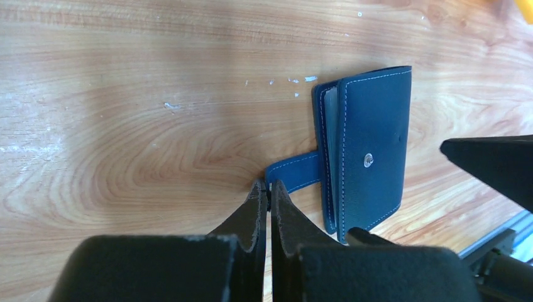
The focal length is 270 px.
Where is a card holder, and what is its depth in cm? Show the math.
Position in the image: (356, 163)
Edge pixels: (322, 205), (404, 66)
Span in pixels = √((404 - 322)² + (205 - 66)²) = 161 px
Physical span ≈ 10.3 cm
Distance = focal length · physical span / span in pixels = 270 · 10.3 / 161 = 17.3 cm
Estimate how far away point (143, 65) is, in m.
0.109
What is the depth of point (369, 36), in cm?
17.5
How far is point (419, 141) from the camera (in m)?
0.236
